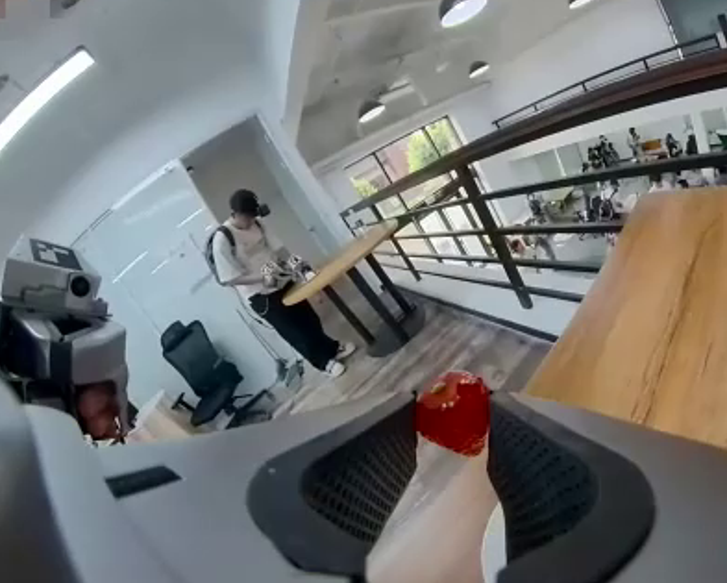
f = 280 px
Query: Find the depth of point (381, 174). I need it in m. Tell me briefly.
Result: Somewhere near 4.98m.
Query: Tell me how far into the scene point (470, 284) sits, measured from the camera. I need it in m. Tell me briefly.
Result: Point (470, 284) sits about 1.63m away.
Query: At what distance from the camera does point (235, 297) appear? I need it in m. Tell me briefly.
Result: Estimated at 2.30m.
Query: Give me the depth of point (657, 115). I need it in m. Tell me briefly.
Result: Estimated at 2.02m.
Query: Estimate how far from the lens point (385, 47) is. I need it in m. Tell me briefly.
Result: Roughly 3.18m.
Query: From the camera, how far is point (424, 450)? I need it in m. Tell me briefly.
Result: Roughly 1.05m from the viewpoint.
Query: Estimate the distance from the camera to point (472, 108). I need it in m. Tell me briefly.
Result: Roughly 4.77m from the viewpoint.
Query: Distance, point (385, 47) to point (470, 284)? I need it in m. Tell me briefly.
Result: Roughly 3.76m.
